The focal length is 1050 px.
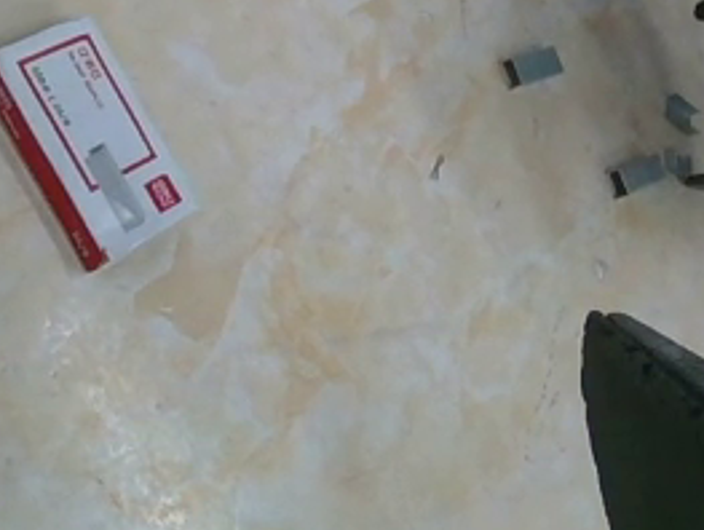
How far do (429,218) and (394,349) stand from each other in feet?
0.18

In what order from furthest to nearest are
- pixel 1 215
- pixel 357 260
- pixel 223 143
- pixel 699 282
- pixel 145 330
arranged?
pixel 699 282, pixel 357 260, pixel 223 143, pixel 145 330, pixel 1 215

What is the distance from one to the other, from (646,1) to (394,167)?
0.701 ft

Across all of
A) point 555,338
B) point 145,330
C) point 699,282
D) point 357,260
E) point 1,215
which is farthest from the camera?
point 699,282

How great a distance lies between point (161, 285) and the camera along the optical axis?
31.6 cm

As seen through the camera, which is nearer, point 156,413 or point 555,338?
point 156,413

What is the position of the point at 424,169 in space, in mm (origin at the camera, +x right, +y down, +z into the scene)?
(27, -36, 400)

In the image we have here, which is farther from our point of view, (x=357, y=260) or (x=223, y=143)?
(x=357, y=260)

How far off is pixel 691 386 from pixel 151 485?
212mm

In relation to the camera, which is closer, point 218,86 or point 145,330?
point 145,330

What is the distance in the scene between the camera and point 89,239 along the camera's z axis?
0.960 ft

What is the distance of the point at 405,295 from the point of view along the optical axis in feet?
1.24

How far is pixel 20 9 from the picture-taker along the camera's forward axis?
1.004 feet

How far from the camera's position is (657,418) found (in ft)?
0.40

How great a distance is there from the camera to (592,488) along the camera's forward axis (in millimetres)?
418

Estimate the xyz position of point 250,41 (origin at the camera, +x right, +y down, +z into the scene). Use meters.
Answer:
(-0.036, -0.078, 0.360)

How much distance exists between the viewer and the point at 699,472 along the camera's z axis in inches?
4.37

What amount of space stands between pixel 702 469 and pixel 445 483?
26.6 centimetres

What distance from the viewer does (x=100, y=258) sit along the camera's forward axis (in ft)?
0.96

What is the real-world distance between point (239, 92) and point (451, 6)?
0.12 m

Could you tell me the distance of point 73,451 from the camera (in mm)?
287

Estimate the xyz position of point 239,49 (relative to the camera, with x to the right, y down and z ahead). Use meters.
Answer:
(-0.039, -0.075, 0.357)

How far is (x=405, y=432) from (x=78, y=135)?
15.1cm
